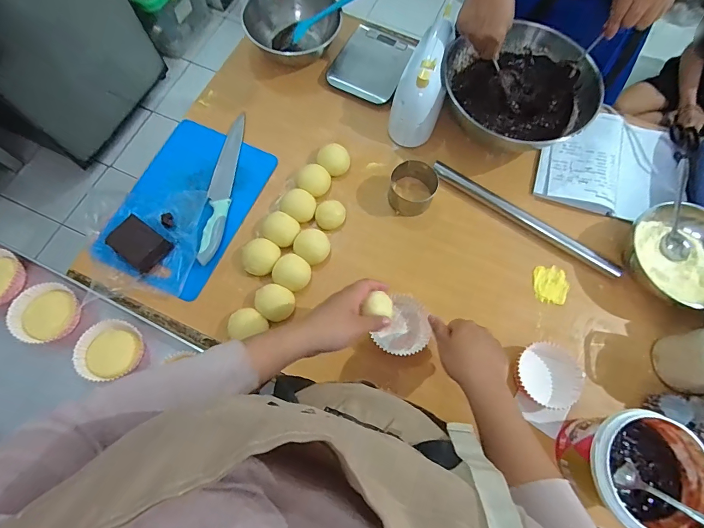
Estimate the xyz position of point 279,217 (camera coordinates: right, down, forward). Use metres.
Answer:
(-0.120, -0.076, 0.623)

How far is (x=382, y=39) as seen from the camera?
0.782m

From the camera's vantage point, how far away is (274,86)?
0.747m

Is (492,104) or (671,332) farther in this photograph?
(492,104)

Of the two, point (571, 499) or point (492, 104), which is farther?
point (492, 104)

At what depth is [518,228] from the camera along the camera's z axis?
2.167 ft

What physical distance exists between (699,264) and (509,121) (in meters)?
0.382

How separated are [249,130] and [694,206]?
77.4 cm

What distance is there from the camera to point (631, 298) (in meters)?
0.603

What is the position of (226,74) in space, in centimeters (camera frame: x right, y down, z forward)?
(-24.6, -37.3, 74.3)

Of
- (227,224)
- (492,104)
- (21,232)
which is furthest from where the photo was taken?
(21,232)

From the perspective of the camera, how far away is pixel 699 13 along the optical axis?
5.776 ft

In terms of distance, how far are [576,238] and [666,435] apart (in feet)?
1.045

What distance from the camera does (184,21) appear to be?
160.8 cm

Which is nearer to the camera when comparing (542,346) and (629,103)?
(542,346)

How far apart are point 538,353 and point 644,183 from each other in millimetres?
396

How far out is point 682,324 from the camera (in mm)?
567

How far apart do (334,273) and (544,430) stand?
15.42 inches

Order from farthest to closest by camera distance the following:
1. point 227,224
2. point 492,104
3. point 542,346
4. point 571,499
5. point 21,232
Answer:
point 21,232 > point 492,104 > point 227,224 > point 542,346 > point 571,499

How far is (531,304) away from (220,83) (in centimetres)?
69.9

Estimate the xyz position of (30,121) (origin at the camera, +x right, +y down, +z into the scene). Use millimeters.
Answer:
(-1198, -531, 1408)

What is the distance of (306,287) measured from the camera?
2.010 feet

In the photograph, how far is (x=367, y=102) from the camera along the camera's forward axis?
73.8 centimetres
